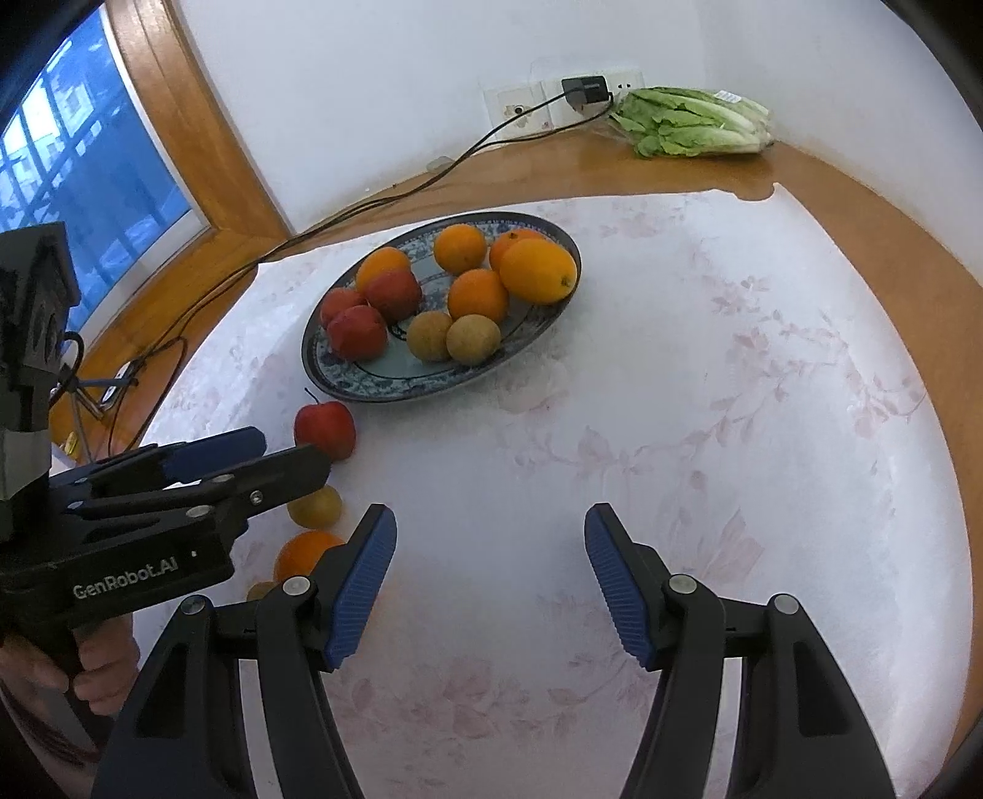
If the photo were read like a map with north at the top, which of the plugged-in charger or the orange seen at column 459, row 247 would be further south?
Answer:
the orange
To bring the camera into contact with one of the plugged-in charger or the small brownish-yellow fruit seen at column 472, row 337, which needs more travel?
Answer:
the plugged-in charger
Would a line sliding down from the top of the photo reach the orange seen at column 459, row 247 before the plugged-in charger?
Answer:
no
